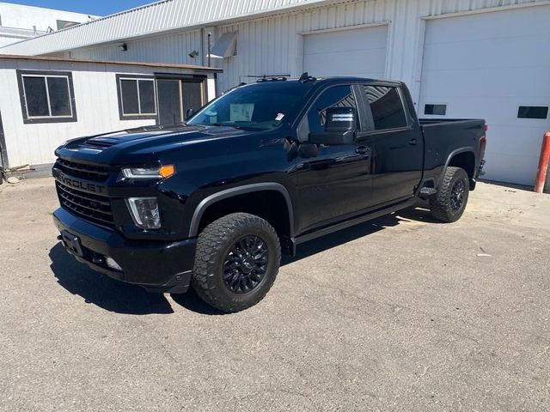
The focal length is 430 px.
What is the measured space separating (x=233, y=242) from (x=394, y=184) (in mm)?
2467

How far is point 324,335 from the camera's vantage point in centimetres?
329

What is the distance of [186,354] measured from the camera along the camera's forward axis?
304 centimetres

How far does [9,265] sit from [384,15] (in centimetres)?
960

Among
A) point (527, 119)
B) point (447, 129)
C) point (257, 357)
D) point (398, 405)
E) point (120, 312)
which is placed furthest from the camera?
point (527, 119)

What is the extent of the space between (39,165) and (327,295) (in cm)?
872

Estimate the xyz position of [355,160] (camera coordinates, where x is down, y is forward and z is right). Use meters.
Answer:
(-0.47, 4.37, 0.82)

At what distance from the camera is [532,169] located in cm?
900

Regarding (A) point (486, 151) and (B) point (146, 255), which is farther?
(A) point (486, 151)

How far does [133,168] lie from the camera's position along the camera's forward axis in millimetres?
3051

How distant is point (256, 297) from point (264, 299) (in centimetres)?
24

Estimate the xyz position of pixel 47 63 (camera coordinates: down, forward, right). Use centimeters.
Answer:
(-322, 971, -514)

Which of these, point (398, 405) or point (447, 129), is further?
point (447, 129)

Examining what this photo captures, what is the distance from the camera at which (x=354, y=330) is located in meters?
3.36

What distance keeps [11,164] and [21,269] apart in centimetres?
624

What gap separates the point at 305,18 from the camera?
39.7ft

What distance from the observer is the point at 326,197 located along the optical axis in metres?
4.14

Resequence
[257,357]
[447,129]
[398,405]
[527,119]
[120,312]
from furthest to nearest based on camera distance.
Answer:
[527,119] > [447,129] > [120,312] > [257,357] > [398,405]

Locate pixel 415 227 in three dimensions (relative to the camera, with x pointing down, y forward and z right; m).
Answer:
(0.30, 6.20, 2.03)

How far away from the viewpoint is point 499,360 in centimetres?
298

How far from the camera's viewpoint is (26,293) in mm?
3939

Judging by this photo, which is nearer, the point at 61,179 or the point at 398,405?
the point at 398,405

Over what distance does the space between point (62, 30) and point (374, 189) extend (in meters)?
26.5
